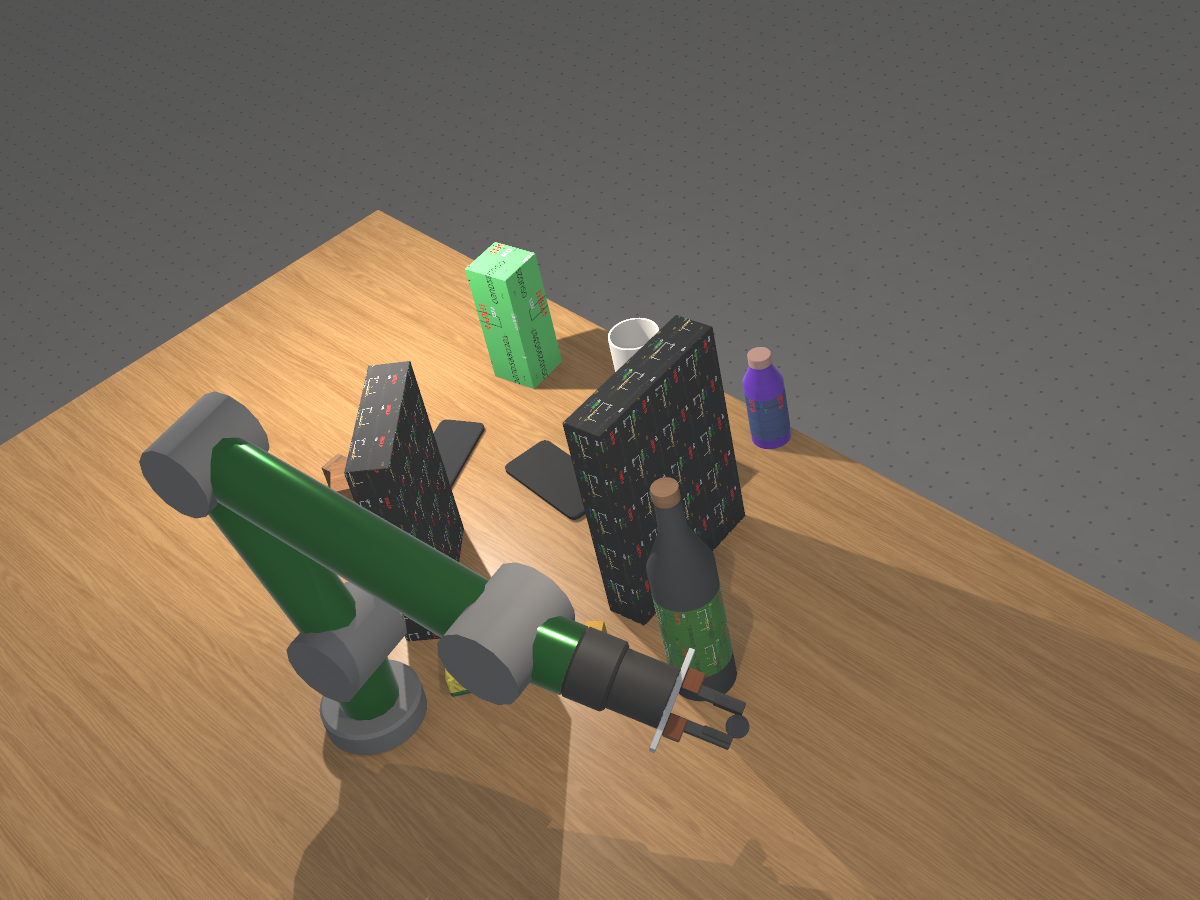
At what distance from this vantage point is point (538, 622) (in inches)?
65.43

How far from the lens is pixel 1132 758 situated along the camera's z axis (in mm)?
1840

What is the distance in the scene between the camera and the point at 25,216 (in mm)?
4371

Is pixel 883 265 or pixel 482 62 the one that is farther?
pixel 482 62

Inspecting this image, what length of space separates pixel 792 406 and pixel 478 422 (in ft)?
3.336

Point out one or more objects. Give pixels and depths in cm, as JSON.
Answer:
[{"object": "box", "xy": [402, 466], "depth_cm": 202.4}]

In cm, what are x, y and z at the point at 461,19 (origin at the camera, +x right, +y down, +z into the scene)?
(-37.5, -116.6, 474.7)

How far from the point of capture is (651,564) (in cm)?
189.6

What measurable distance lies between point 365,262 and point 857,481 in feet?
3.196

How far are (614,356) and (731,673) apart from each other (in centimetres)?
56.3

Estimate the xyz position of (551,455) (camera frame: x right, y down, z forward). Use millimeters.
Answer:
(-65, 7, 2360)

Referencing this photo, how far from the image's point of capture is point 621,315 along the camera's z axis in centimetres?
361.7

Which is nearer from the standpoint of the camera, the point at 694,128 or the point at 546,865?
the point at 546,865

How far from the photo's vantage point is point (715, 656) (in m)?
1.961

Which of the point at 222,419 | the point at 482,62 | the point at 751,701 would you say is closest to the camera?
the point at 222,419

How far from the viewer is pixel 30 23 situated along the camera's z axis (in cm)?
523.4

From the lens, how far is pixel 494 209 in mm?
4006

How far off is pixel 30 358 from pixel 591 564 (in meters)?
2.133
